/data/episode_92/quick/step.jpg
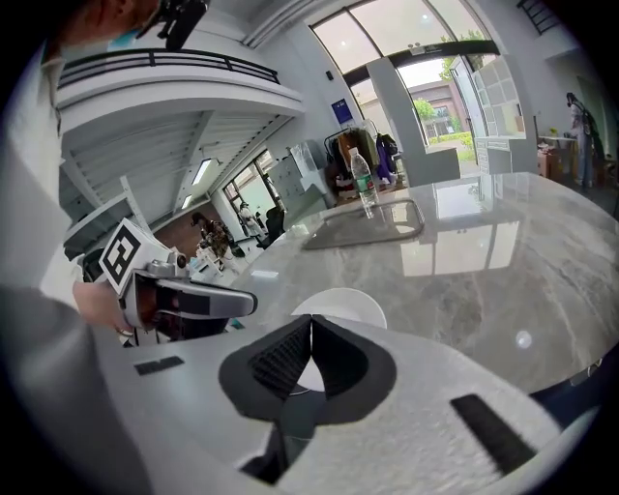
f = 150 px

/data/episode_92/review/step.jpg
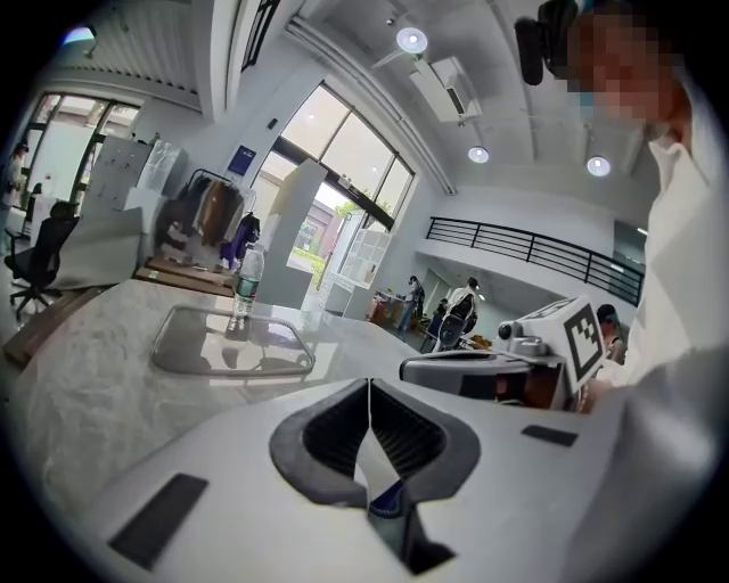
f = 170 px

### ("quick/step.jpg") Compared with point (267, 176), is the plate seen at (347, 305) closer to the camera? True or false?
true

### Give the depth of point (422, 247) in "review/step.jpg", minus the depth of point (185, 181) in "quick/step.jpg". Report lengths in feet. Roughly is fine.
6

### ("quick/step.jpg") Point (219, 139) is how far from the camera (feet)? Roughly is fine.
8

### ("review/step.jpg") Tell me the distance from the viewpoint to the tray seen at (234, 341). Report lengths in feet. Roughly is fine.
1

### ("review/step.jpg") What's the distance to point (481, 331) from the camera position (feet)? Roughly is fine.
20

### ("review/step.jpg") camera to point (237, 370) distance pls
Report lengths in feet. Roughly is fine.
1

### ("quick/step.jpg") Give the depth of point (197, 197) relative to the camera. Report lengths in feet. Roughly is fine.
15

